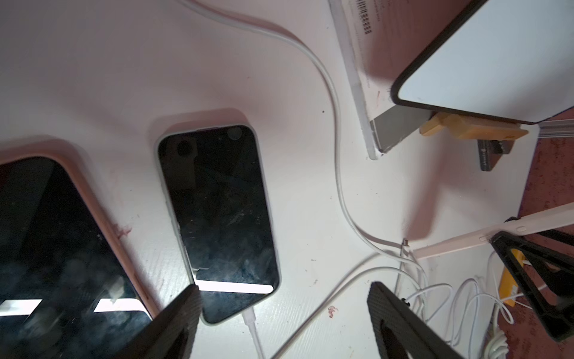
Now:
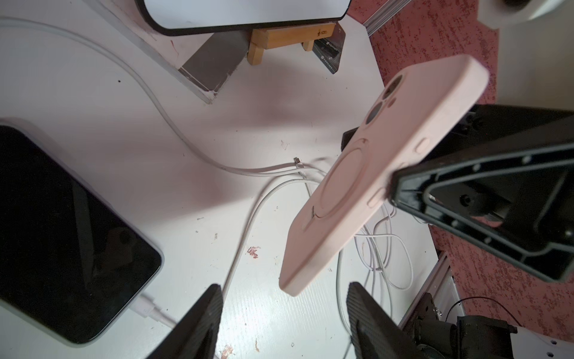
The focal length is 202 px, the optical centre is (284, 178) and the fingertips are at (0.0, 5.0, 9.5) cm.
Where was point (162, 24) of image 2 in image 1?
[400, 94]
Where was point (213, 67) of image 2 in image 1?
[395, 128]
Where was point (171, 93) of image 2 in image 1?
[350, 137]
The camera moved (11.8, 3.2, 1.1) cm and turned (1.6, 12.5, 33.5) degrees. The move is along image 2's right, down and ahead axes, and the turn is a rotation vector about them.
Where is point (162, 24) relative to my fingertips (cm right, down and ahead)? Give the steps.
Same point in image 1: (400, 94)
Lens distortion: small
Without the rotation = (400, 94) rotated by (-1.6, -12.5, -33.5) degrees = (292, 71)
Parallax in x = 292 - 162 = 130 px
Pixels from centre = 292 - 284 = 8 px
Depth = (focal length × move right - pixels from centre × move ahead) / parallax = (202 × 11.8 - 8 × 1.1) / 130 = (2383.6 - 8.8) / 130 = 2374.8 / 130 = 18.3 cm
Right of the camera ≈ -11.2 cm
Down from the camera ≈ -13.2 cm
Offset = (right, down, depth) - fingertips = (-11.2, -13.2, 18.3) - (0.0, 5.0, 9.5) = (-11.2, -18.2, 8.8) cm
Between the fingers? no
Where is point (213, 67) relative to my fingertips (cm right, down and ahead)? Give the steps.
Same point in image 1: (395, 128)
Lens distortion: small
Without the rotation = (395, 128) rotated by (-1.6, -12.5, -33.5) degrees = (305, 100)
Parallax in x = 305 - 213 = 92 px
Pixels from centre = 305 - 284 = 21 px
Depth = (focal length × move right - pixels from centre × move ahead) / parallax = (202 × 11.8 - 21 × 1.1) / 92 = (2383.6 - 23.1) / 92 = 2360.5 / 92 = 25.7 cm
Right of the camera ≈ -9.2 cm
Down from the camera ≈ -13.2 cm
Offset = (right, down, depth) - fingertips = (-9.2, -13.2, 25.7) - (0.0, 5.0, 9.5) = (-9.2, -18.2, 16.2) cm
Between the fingers? no
